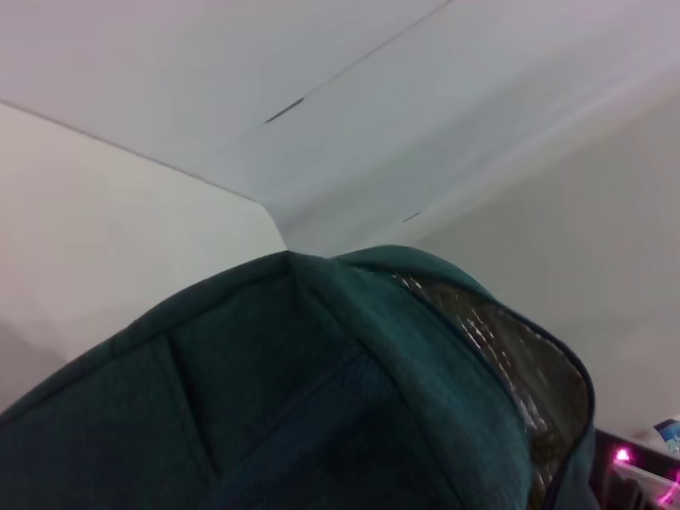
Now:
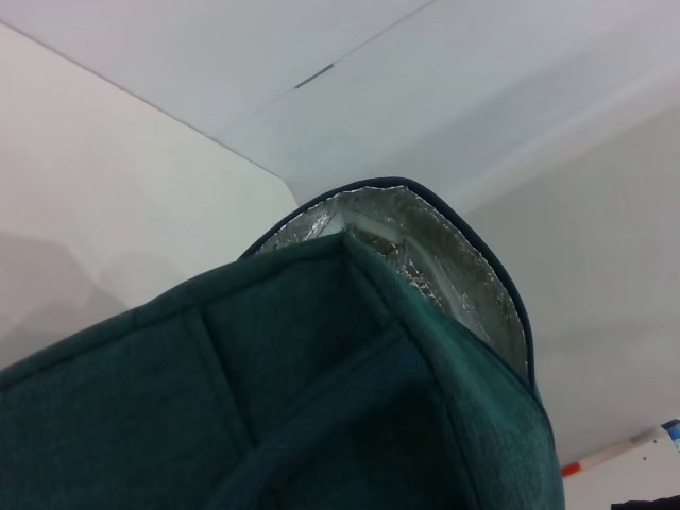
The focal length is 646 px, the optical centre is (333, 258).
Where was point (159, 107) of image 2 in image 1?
[132, 149]
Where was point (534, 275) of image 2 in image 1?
[521, 281]
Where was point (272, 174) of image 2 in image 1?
[252, 200]
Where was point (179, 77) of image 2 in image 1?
[149, 120]
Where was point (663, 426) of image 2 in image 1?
[655, 427]
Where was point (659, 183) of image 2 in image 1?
[641, 186]
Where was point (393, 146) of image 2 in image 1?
[372, 166]
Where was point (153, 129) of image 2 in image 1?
[126, 172]
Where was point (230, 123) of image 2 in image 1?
[205, 158]
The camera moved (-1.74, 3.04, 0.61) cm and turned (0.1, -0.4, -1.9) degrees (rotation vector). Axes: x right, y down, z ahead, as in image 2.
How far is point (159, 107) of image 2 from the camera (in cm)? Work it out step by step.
Same point in image 1: (132, 149)
Lens distortion: small
With the camera's turn undone = (132, 149) rotated by (-0.1, 0.4, 1.9) degrees = (141, 144)
Disparity in y = 144 - 107 = 37 px
Pixels from centre = 144 - 258 = -114 px
Depth = (focal length * move down - pixels from centre * move ahead) / disparity = (646 * 3.04 - (-114) * 0.61) / 37 = (1963.84 - (-69.54)) / 37 = 2033.38 / 37 = 55.0 cm
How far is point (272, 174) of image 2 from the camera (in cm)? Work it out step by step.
Same point in image 1: (252, 200)
Lens distortion: small
With the camera's turn undone = (252, 200) rotated by (-0.1, 0.4, 1.9) degrees = (259, 199)
Disparity in y = 199 - 174 = 25 px
Pixels from centre = 199 - 258 = -59 px
Depth = (focal length * move down - pixels from centre * move ahead) / disparity = (646 * 3.04 - (-59) * 0.61) / 25 = (1963.84 - (-35.99)) / 25 = 1999.83 / 25 = 80.0 cm
